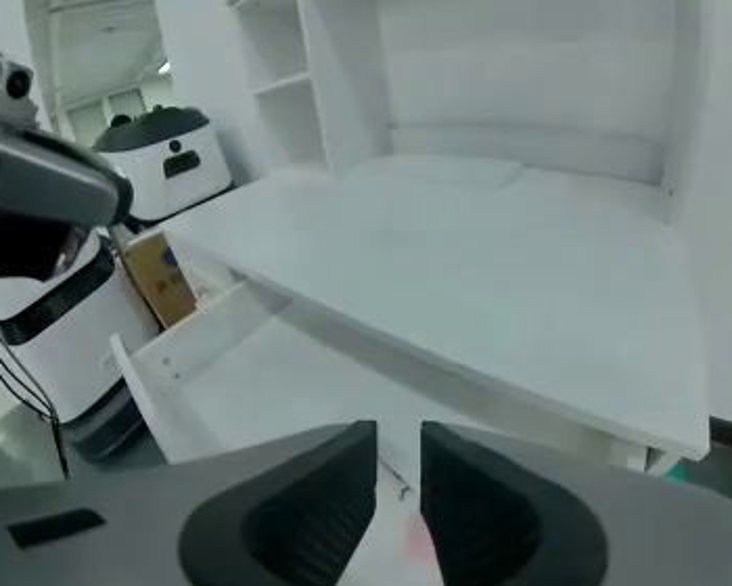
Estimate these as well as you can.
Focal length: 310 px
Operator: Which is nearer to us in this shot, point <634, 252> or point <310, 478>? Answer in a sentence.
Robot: Checking point <634, 252> against point <310, 478>, the one with less depth is point <310, 478>.
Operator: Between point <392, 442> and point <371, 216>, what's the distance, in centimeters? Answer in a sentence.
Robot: The distance separating point <392, 442> and point <371, 216> is roughly 34.3 cm.
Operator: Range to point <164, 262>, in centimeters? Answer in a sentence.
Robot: The range from the camera to point <164, 262> is 97.4 cm.
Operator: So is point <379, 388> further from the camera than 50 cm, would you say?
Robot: nope
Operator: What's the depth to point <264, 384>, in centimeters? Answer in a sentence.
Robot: Seen from the camera, point <264, 384> lies at a depth of 43.3 cm.
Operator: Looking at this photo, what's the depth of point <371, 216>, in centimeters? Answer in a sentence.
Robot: In camera coordinates, point <371, 216> has a depth of 51.3 cm.
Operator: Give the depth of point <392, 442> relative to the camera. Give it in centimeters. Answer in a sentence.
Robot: The distance from the camera to point <392, 442> is 33.5 cm.
